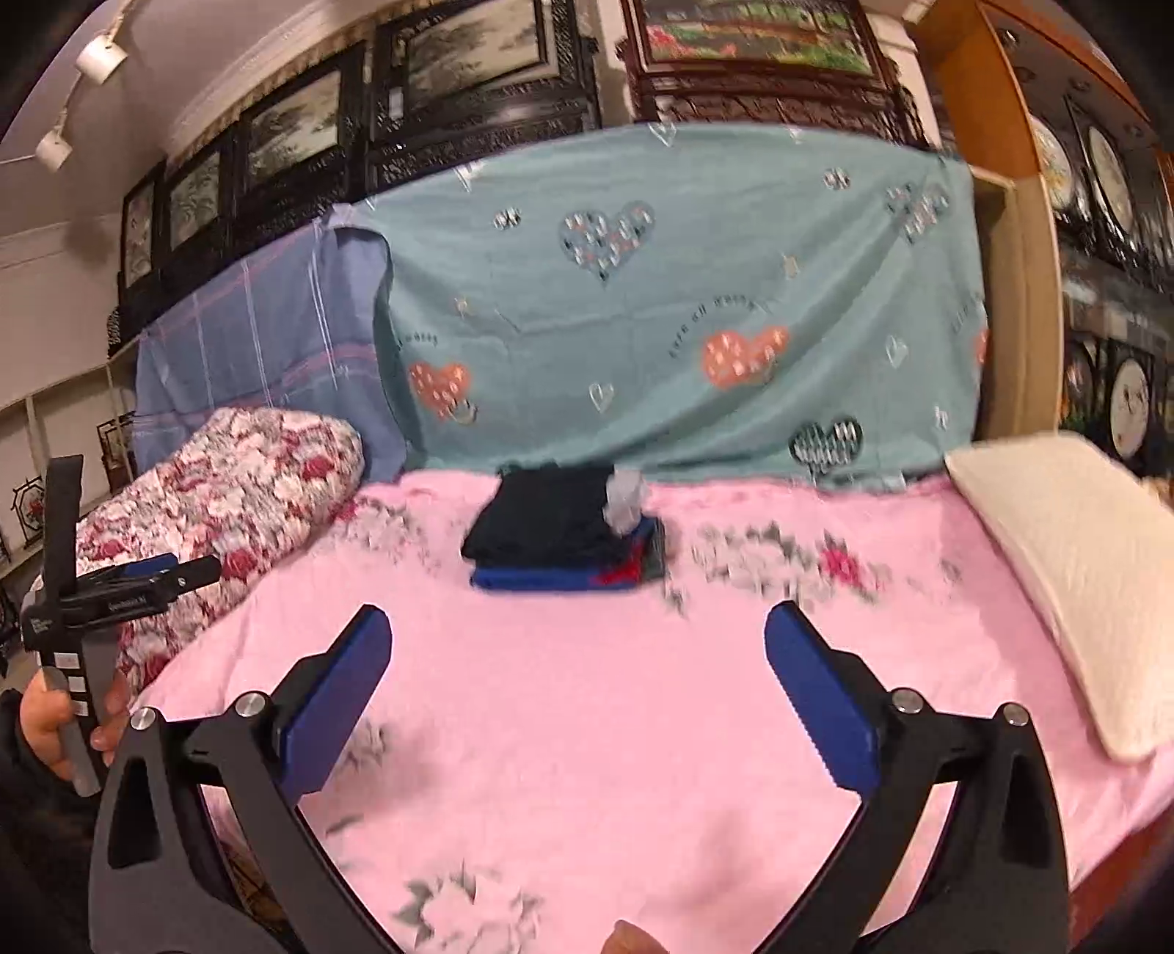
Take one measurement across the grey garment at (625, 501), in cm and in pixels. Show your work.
Physical span: about 8.6 cm
Opposite edges: (621, 536), (629, 469)
Span in pixels = sqrt((629 - 621)^2 + (536 - 469)^2) = 67 px
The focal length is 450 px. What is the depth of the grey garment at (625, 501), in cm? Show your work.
Depth = focal length * physical span / span in pixels = 450 * 8.6 / 67 = 57.8 cm
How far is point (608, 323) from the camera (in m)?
0.758
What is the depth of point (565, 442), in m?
0.864
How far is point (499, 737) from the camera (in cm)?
37.7
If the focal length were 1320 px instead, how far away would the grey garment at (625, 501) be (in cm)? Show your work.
Depth = focal length * physical span / span in pixels = 1320 * 8.6 / 67 = 169.4 cm
